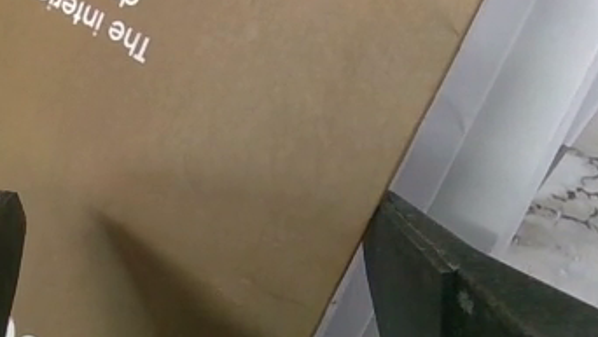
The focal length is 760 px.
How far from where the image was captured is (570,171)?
0.812 ft

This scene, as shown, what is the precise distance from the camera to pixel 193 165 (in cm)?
15.1

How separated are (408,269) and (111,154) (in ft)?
0.24

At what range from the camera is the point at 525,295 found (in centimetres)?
9.7

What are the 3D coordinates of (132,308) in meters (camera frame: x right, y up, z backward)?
(-0.035, -0.029, -0.158)

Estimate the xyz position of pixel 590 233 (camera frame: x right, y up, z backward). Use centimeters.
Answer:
(8.9, -1.9, -24.7)

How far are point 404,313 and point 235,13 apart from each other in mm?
66

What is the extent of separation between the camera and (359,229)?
0.14m

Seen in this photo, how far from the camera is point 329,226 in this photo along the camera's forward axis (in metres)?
0.14

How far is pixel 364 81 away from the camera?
13.7 centimetres

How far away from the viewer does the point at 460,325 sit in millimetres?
95

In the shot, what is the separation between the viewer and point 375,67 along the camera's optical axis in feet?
0.45

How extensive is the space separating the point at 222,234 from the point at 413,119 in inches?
1.71

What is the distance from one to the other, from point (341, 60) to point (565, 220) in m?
0.14

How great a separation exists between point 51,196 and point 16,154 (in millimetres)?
14

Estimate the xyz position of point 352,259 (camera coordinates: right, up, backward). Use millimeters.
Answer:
(9, -16, -142)

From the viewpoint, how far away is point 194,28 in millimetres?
151
